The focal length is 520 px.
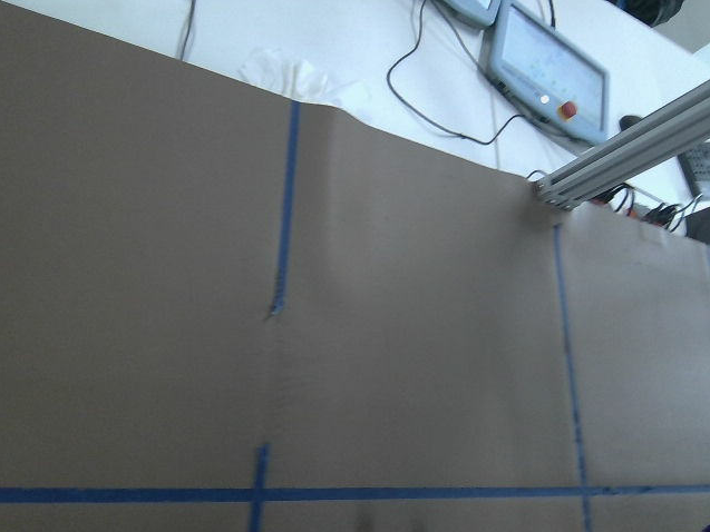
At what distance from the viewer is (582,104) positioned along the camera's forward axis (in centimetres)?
101.3

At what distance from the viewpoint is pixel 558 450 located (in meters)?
0.603

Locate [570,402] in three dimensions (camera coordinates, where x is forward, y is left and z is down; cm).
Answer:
(63.7, -26.5, 16.8)

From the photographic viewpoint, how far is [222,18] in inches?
27.39

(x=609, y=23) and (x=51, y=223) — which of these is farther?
(x=609, y=23)

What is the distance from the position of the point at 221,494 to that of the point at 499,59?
2.747 ft

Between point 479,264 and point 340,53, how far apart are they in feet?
1.286

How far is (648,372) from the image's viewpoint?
2.401ft

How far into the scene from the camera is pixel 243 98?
1.779ft

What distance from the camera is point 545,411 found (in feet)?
2.010

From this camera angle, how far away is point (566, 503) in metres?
0.583

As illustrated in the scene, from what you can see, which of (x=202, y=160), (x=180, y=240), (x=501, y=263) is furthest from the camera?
(x=501, y=263)

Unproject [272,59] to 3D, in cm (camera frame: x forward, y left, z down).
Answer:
(71.2, 11.3, -28.3)

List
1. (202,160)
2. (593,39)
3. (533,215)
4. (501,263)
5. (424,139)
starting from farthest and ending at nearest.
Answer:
(593,39) → (424,139) → (533,215) → (501,263) → (202,160)

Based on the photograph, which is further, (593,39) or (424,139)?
(593,39)

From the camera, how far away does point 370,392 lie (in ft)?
1.664

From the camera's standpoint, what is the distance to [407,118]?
80.8 cm

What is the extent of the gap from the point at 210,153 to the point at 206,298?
14.7cm

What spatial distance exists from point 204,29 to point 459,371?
0.536 meters

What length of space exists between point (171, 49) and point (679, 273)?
841mm

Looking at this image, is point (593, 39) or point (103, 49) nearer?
point (103, 49)

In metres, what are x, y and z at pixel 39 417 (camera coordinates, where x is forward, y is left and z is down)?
(0.370, 0.226, 0.109)

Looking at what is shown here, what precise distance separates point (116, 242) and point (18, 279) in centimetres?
7.7
